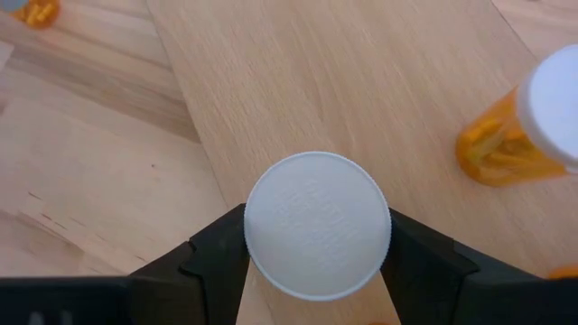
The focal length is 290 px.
What is the Euclidean distance between the spot at pixel <506, 196> and the white cap located at <318, 195>, in mm? -> 120
What is the Euclidean distance between the spot at pixel <560, 217> and the spot at pixel <148, 51>, in mm? -> 308
What is the Euclidean distance between the spot at pixel <392, 170> and the spot at pixel <209, 76>, in mm? -> 128
What is the Euclidean distance between the spot at pixel <194, 202> and the spot at pixel <441, 66>, in mm? -> 190
Is distance camera to the white cap located at <318, 195> smaller than 50 mm? -> No.
Depth reading at the spot at pixel <194, 202>, in mm? -> 221
Checking: how far is the spot at pixel <209, 76> from my camera right now, in mm? -> 189
